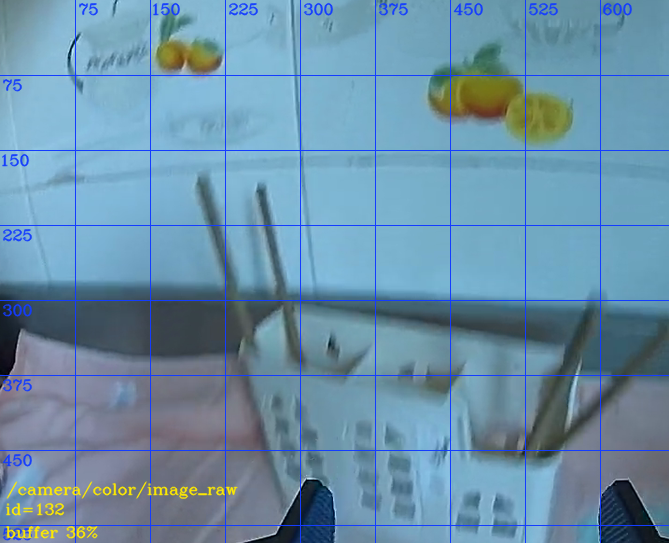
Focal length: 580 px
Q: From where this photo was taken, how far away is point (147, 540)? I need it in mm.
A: Roughly 384 mm.
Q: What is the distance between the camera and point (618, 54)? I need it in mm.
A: The camera is 327 mm from point (618, 54).
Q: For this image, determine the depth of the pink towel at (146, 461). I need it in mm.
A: I'd estimate 468 mm.
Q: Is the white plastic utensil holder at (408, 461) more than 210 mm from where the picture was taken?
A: yep
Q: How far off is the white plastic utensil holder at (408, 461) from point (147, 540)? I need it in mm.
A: My estimate is 224 mm.
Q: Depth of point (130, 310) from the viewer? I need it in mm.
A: Close to 529 mm.
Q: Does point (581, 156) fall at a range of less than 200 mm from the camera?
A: nope
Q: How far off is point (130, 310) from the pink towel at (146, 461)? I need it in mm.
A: About 143 mm, straight-line.
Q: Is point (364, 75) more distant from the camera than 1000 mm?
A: nope
